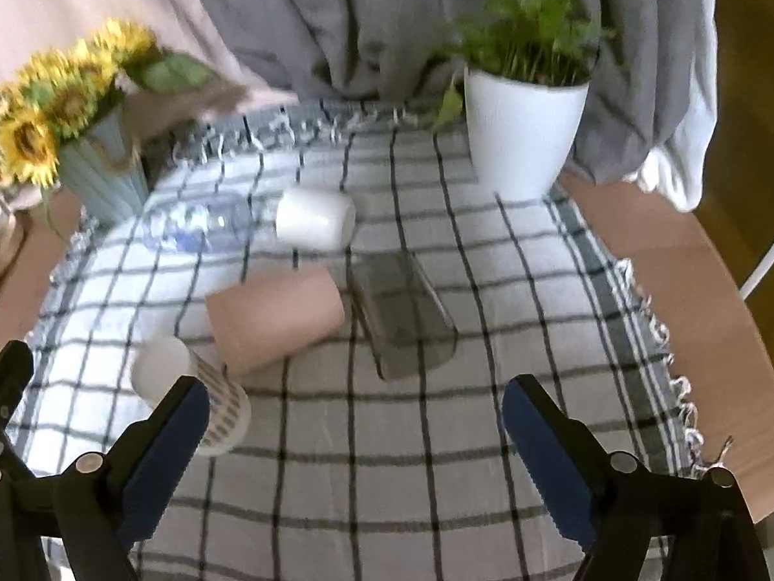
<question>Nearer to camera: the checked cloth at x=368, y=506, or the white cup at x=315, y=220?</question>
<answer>the checked cloth</answer>
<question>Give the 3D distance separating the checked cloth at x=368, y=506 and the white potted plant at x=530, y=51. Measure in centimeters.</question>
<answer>44.4 cm</answer>
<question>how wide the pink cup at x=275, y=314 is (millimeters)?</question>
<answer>70 mm</answer>
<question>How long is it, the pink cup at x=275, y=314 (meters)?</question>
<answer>0.105 m</answer>
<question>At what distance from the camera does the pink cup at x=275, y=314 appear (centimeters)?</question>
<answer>30.3 cm</answer>
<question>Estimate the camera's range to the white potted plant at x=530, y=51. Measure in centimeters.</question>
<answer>34.1 cm</answer>
